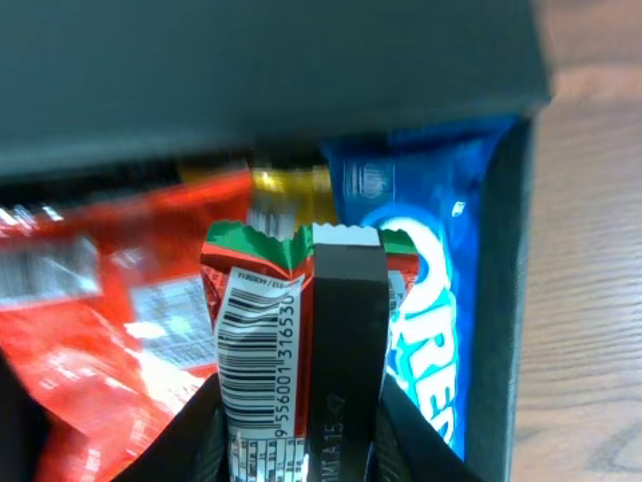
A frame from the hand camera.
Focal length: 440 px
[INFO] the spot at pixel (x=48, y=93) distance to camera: 0.107 metres.
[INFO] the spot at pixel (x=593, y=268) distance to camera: 0.230 metres.
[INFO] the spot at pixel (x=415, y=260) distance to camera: 0.085 metres.
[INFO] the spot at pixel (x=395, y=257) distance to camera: 0.082 metres.
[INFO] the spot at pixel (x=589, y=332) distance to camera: 0.243 metres.
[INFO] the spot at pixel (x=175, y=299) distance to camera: 0.146 metres.
